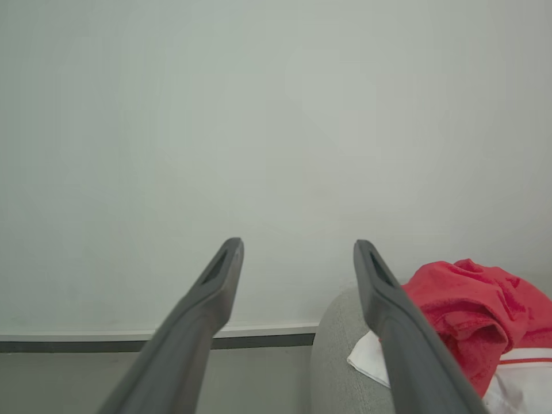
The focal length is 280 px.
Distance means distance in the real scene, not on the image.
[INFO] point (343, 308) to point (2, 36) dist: 80.5 centimeters.
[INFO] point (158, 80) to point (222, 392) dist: 69.1 centimeters.
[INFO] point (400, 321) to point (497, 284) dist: 25.5 centimeters.
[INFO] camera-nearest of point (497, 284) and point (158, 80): Point (497, 284).
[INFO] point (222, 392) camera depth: 63.8 centimeters.
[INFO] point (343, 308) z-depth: 41.0 centimeters.
